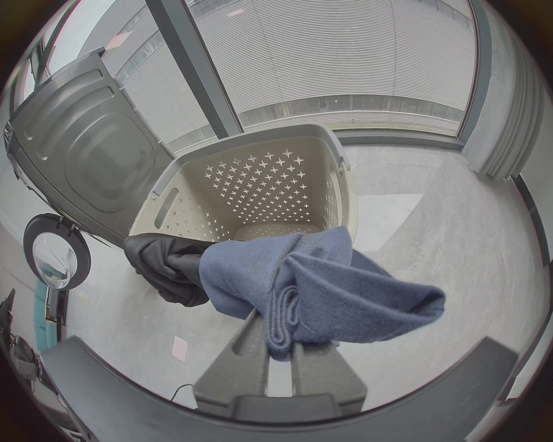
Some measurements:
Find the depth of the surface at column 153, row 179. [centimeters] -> ~42.1 cm
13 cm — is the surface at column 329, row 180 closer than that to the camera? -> no
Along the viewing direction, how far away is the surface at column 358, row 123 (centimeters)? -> ~66.7 cm
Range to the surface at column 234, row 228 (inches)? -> ~21.8 in
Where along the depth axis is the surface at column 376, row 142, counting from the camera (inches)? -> ~26.3 in
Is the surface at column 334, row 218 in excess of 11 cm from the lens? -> yes
